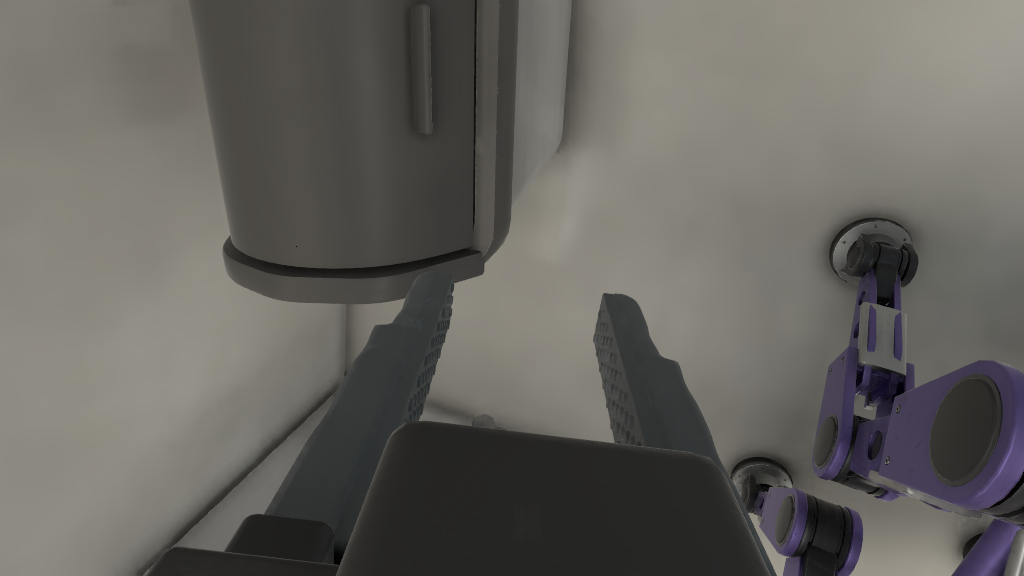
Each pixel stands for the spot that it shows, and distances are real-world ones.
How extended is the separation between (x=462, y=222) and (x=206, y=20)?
207 millimetres

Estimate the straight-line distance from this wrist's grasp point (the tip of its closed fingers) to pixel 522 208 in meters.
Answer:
0.67

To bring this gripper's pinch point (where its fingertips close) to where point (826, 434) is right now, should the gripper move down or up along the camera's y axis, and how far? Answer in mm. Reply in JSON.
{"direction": "down", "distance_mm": 147}

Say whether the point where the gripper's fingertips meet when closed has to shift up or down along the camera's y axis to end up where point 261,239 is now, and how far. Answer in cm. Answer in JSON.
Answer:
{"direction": "up", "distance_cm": 4.0}

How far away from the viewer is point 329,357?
986mm

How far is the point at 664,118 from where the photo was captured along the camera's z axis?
0.72m

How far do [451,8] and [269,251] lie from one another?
0.21 m

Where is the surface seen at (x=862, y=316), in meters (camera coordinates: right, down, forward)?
(0.396, 0.032, 0.605)

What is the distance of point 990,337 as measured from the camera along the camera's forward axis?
2.336ft

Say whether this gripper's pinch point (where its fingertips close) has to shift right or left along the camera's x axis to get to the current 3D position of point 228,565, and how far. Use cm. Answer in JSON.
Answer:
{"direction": "left", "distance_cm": 3.5}

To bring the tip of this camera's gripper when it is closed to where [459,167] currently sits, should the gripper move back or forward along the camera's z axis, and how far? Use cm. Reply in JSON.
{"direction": "forward", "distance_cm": 22.6}

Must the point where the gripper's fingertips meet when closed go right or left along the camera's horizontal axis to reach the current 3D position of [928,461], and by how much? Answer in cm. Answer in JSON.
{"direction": "right", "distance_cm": 27.3}

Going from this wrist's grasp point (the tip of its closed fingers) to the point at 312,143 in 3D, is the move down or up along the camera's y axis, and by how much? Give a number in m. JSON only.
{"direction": "up", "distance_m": 0.098}

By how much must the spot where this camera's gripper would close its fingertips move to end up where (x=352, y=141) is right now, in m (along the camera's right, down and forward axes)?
(-0.107, -0.100, 0.176)

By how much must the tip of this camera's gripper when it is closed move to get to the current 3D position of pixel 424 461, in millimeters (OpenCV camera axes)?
(-11, 8, -124)

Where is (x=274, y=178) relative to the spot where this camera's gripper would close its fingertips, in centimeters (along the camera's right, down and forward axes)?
(-16.1, -7.8, 18.4)

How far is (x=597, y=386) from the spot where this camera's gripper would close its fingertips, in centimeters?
77.3

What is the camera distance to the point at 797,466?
2.826 ft

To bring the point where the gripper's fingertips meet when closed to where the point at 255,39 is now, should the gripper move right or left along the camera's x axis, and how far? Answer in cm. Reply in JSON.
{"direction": "left", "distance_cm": 15.7}

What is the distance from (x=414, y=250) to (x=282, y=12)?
0.17m
